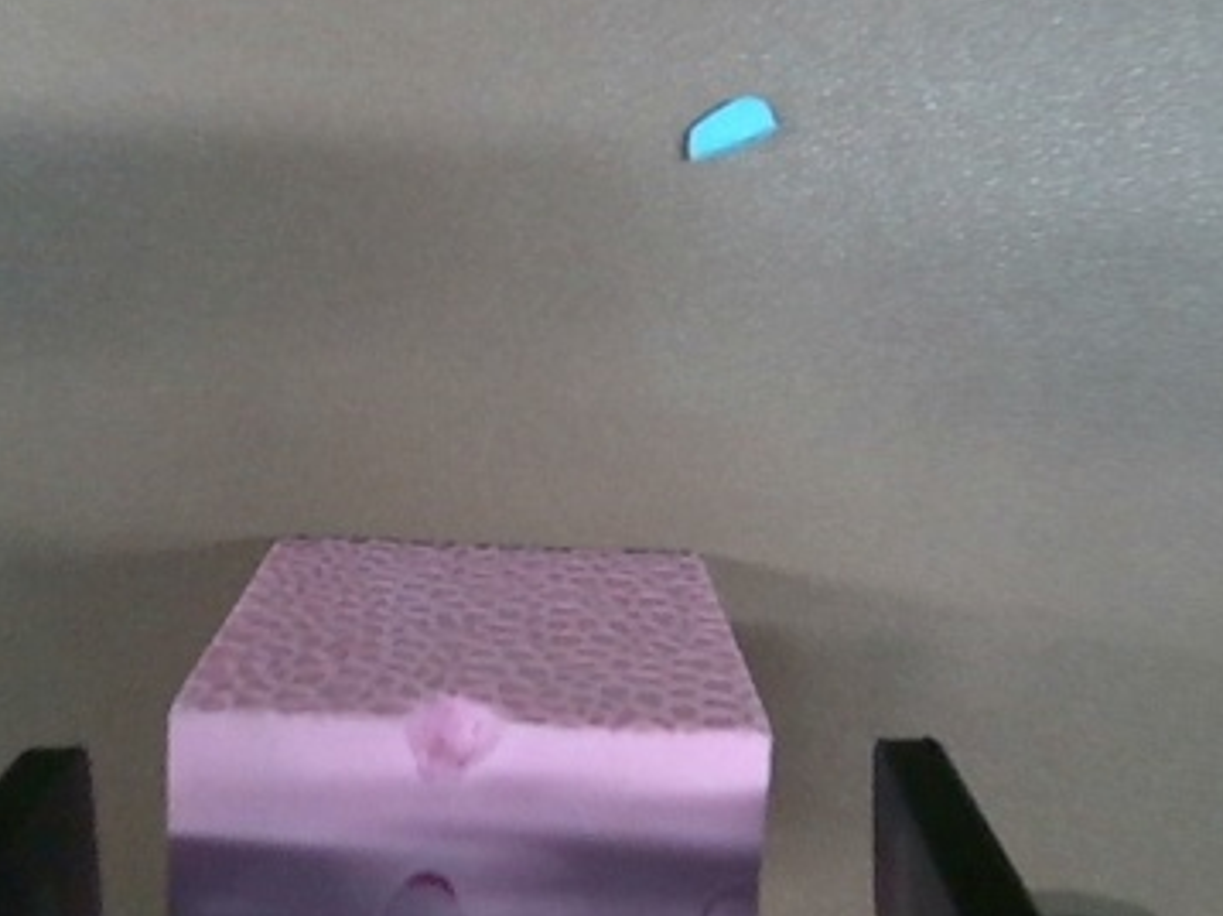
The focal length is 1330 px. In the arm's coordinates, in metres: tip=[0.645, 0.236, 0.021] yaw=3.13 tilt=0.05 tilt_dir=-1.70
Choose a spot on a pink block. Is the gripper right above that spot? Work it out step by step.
Pink block: pixel (476, 822)
Where the gripper would land: (488, 760)
Gap right in the picture: about 0.001 m
Gap up in the picture: about 0.009 m, after correcting for the viewing angle (in raw pixels, the point is below the landing spot)
Picture right, in the arm's axes = (cos(yaw), sin(yaw)) = (cos(3.13), sin(3.13)) = (-1.000, 0.012)
Picture up, in the arm's axes = (-sin(yaw), cos(yaw)) = (-0.012, -1.000)
Move = gap right * picture right + gap up * picture up = 0.001 * (-1.000, 0.012) + 0.009 * (-0.012, -1.000) = (-0.001, -0.009) m
Goal = tip + move = (0.645, 0.236) + (-0.001, -0.009) = (0.644, 0.227) m
Distance to move = sqrt((-0.001)^2 + (-0.009)^2) = 0.009 m
Lined up (within 0.02 m)? 0.009 < 0.02, so yes
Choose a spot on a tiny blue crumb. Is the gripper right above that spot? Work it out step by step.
Tiny blue crumb: pixel (729, 128)
Where the gripper would land: (488, 760)
Gap right in the picture: about 0.033 m
Gap up in the picture: about 0.078 m
Picture right, in the arm's axes = (cos(yaw), sin(yaw)) = (cos(3.13), sin(3.13)) = (-1.000, 0.012)
Picture up, in the arm's axes = (-sin(yaw), cos(yaw)) = (-0.012, -1.000)
Move = gap right * picture right + gap up * picture up = 0.033 * (-1.000, 0.012) + 0.078 * (-0.012, -1.000) = (-0.034, -0.078) m
Goal = tip + move = (0.645, 0.236) + (-0.034, -0.078) = (0.611, 0.158) m
Distance to move = sqrt((-0.034)^2 + (-0.078)^2) = 0.085 m
Lined up (within 0.02 m)? 0.085 >= 0.02, so no
